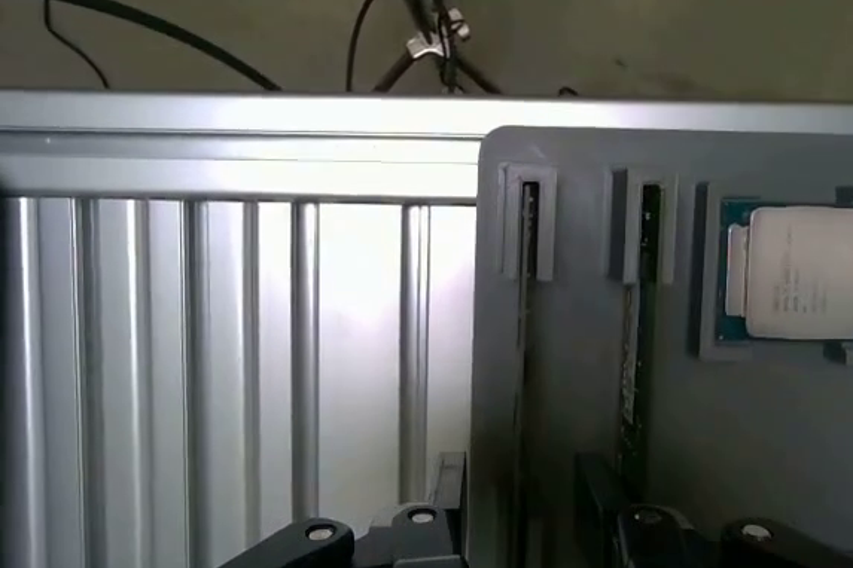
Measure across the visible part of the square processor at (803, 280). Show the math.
True size ≈ 4.2 cm
Opposite edges: (801, 339), (807, 206)
Apparent size = √((807 - 801)² + (339 - 206)²) = 133 px
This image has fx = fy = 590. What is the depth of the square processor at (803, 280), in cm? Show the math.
Distance = focal length × true size / apparent size = 590 × 4.2 / 133 = 18.6 cm
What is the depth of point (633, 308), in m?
0.197
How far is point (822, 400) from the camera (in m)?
0.198
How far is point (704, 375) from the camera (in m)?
0.198
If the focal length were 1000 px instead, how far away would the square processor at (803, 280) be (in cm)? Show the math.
Distance = focal length × true size / apparent size = 1000 × 4.2 / 133 = 31.6 cm
